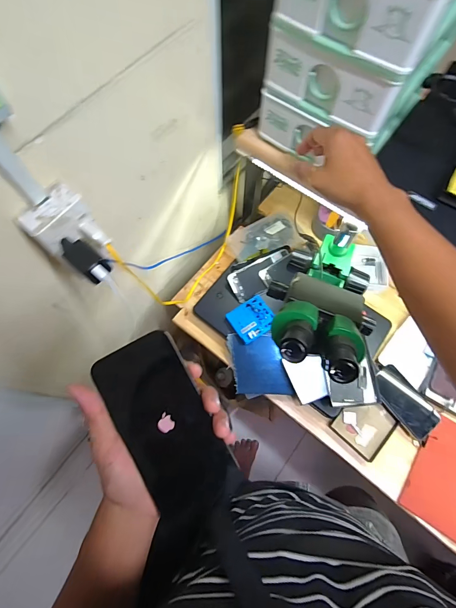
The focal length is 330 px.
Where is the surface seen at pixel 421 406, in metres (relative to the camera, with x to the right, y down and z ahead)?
(0.385, 0.202, 0.662)

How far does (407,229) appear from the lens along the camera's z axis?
329 mm

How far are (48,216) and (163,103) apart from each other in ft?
0.723

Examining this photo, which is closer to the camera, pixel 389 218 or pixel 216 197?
pixel 389 218

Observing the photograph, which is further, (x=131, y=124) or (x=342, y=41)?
(x=131, y=124)

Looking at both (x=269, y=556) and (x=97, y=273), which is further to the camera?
(x=97, y=273)

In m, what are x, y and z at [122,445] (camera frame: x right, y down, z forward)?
(-0.092, 0.122, 0.286)

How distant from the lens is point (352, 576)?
273mm

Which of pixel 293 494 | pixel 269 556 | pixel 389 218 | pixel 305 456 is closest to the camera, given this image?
pixel 269 556

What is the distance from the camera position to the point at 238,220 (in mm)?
818

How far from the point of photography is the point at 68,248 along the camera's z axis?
0.377 m

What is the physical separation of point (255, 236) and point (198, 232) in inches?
5.38

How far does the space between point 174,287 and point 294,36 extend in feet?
1.874

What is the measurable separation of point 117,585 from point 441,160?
0.736m

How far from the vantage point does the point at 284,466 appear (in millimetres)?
1236

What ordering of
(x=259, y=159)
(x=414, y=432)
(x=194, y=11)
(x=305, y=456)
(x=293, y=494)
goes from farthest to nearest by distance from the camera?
(x=305, y=456)
(x=414, y=432)
(x=259, y=159)
(x=293, y=494)
(x=194, y=11)

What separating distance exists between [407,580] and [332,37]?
522mm

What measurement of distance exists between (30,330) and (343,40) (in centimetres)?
57.6

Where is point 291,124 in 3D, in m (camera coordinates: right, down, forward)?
(0.095, -0.271, 0.482)

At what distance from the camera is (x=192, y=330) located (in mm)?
742

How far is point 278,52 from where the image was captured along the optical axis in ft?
1.362

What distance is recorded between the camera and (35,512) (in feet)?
3.684

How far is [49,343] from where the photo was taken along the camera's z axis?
0.568 m
